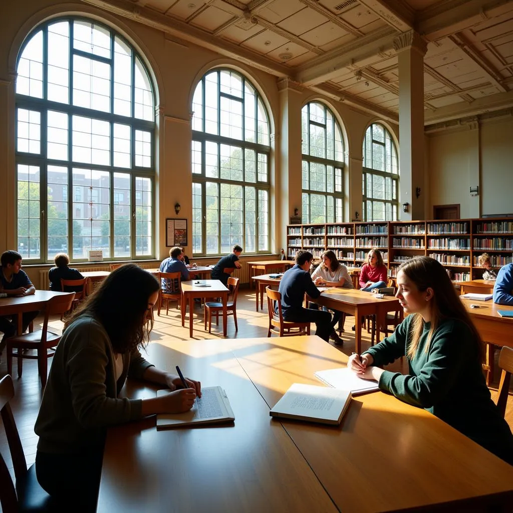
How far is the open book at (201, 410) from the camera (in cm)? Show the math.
Endpoints: (156, 417), (232, 410)
Actual size ≈ 26.8 cm
Size in pixels = √((232 - 156)² + (417 - 410)²) = 76 px
Focal length ≈ 390 px
Distance from the camera = focal length · actual size / size in pixels = 390 · 26.8 / 76 = 137.5 cm
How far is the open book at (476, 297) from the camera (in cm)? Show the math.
Endpoints: (460, 296), (492, 297)
Actual size ≈ 33.2 cm
Size in pixels = √((492 - 460)² + (297 - 296)²) = 32 px
Distance from the camera = focal length · actual size / size in pixels = 390 · 33.2 / 32 = 404.6 cm
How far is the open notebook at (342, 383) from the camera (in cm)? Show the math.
Endpoints: (318, 371), (376, 391)
Actual size ≈ 26.1 cm
Size in pixels = √((376 - 318)² + (391 - 371)²) = 61 px
Distance from the camera = focal length · actual size / size in pixels = 390 · 26.1 / 61 = 166.9 cm
